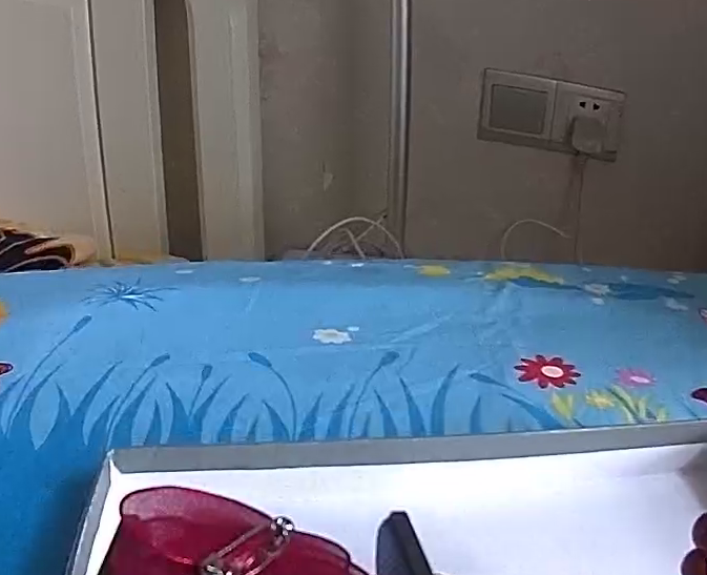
line length pixel <548, 149> to pixel <293, 470> (mm) ... 623
camera depth of pixel <548, 149> (mm) ... 762
pixel <604, 488> distance from lens (mm) ... 270
